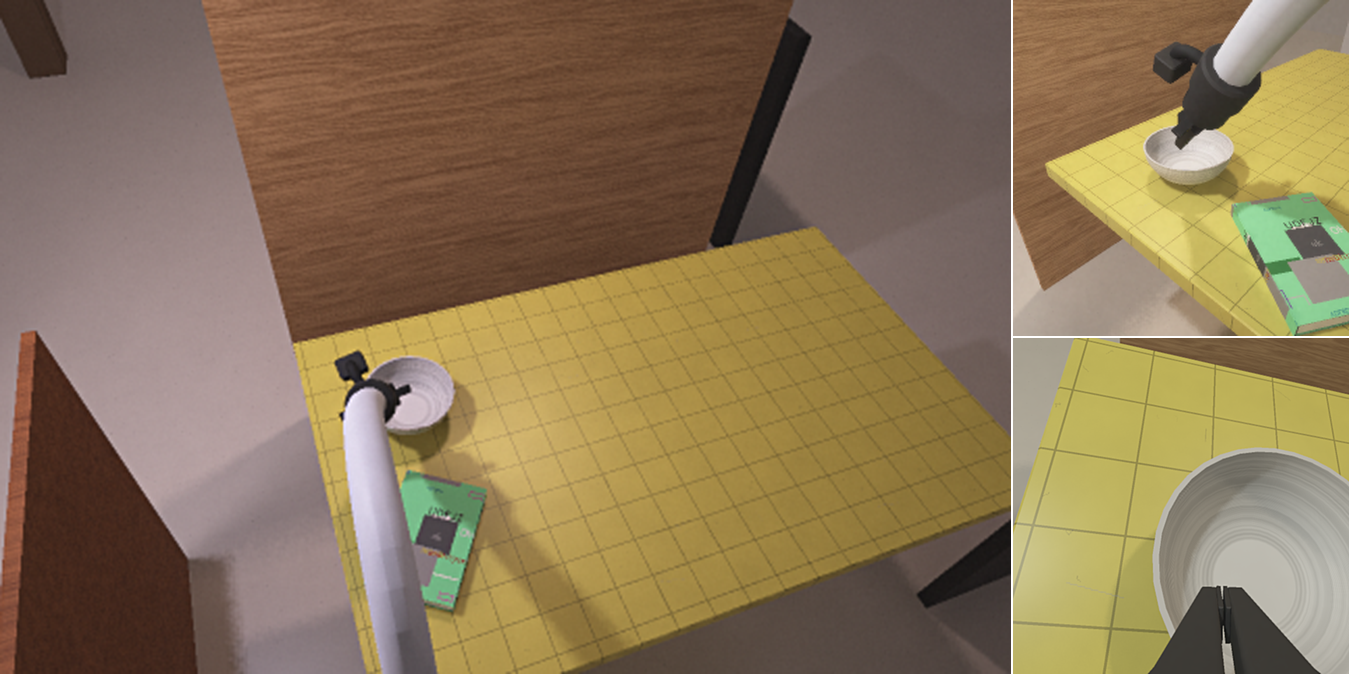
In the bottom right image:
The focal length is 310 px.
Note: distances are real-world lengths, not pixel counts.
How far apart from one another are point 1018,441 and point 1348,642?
102.3cm

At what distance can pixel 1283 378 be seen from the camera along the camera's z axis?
677 mm

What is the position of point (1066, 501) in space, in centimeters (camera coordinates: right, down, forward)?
(-7.6, -0.3, 21.2)

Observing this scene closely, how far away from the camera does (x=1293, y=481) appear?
208 millimetres

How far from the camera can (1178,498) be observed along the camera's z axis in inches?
6.78

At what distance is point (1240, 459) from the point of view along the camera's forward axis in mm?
192

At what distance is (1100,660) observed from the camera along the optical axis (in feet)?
0.58

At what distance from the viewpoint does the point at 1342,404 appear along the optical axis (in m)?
0.30

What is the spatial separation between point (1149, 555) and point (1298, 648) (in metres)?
0.11

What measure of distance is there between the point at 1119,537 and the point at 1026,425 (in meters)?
0.94

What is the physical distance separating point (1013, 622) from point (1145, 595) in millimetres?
73

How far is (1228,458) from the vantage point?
0.18 meters

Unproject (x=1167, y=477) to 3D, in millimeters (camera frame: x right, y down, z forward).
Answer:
(-10, -22, 233)

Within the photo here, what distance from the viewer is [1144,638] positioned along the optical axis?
0.609 feet

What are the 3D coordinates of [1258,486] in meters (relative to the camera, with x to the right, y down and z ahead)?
(0.053, -0.013, 0.212)

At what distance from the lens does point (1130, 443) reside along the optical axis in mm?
239

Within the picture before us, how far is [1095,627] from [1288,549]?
0.14 m

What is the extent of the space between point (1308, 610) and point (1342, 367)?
61.7 centimetres
